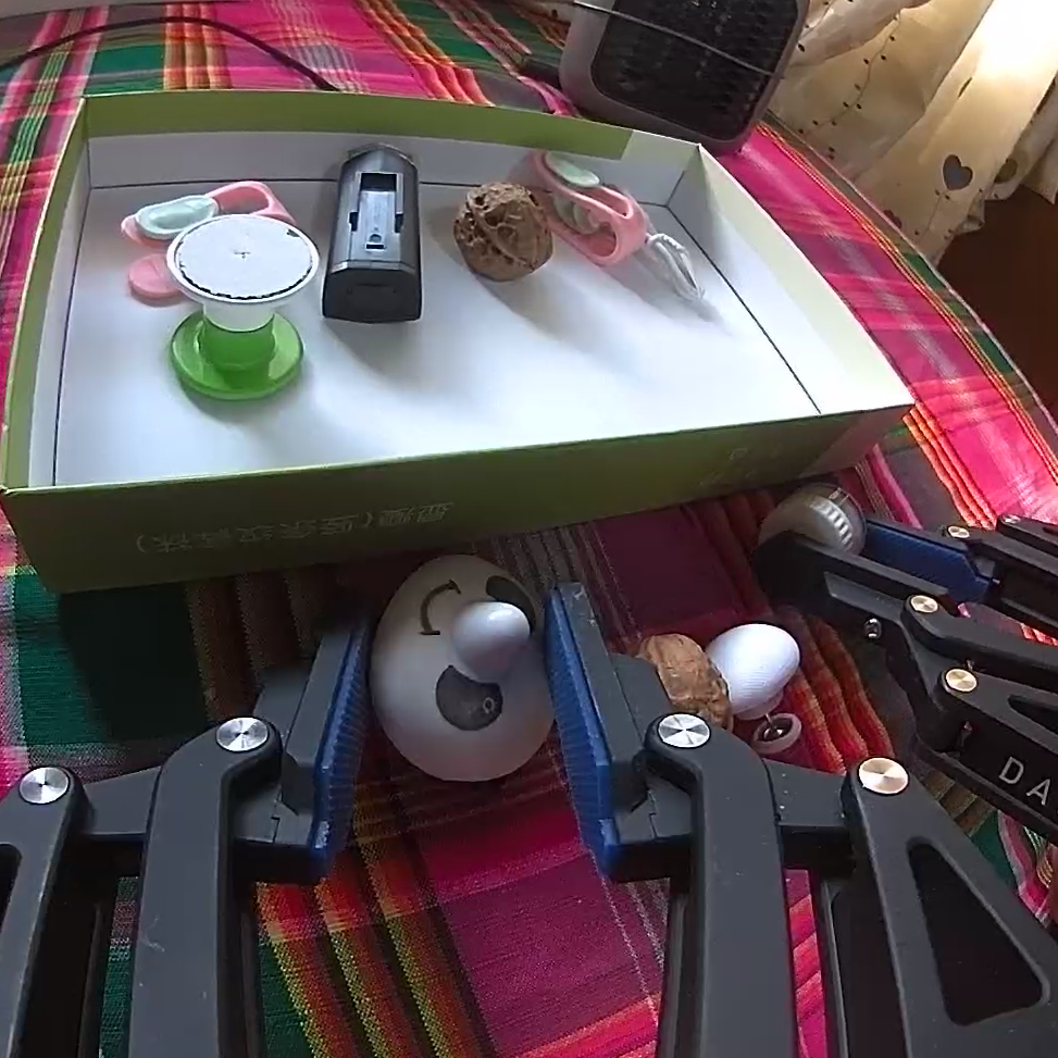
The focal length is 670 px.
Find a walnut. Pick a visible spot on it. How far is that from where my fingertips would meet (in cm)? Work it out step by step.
Where the fingertips would meet: pixel (456, 610), depth ≈ 13.1 cm
Walnut: pixel (502, 228), depth ≈ 19.3 cm
Ahead = object depth - fingertip depth = 19.3 - 13.1 = 6.2 cm
Right of the fingertips ≈ 1.4 cm
Down from the fingertips ≈ -9.6 cm
Distance = √(ahead² + right² + down²) = √(6.2² + 1.4² + (-9.6)²) = 11.5 cm
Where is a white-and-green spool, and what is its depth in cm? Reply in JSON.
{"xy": [238, 305], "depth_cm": 12.9}
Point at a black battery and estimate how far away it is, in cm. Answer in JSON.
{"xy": [373, 238], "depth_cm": 17.2}
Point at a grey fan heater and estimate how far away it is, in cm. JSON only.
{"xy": [680, 22], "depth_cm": 27.9}
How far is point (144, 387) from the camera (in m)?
0.147
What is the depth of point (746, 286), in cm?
24.3
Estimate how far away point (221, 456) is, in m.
0.142
